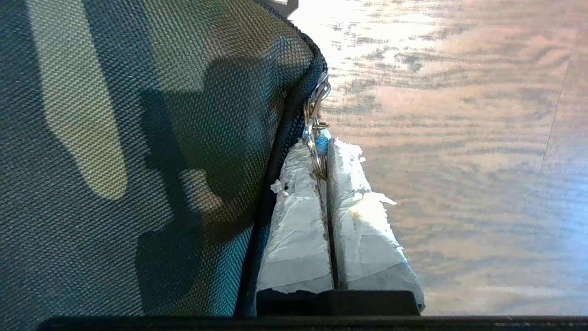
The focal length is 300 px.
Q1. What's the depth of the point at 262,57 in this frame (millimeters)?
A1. 174

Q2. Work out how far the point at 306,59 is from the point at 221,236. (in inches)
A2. 5.1

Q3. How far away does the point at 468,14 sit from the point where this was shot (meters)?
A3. 0.248

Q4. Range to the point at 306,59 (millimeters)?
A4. 182

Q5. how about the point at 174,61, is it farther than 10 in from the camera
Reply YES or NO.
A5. NO.

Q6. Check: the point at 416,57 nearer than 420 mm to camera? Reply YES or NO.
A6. YES.

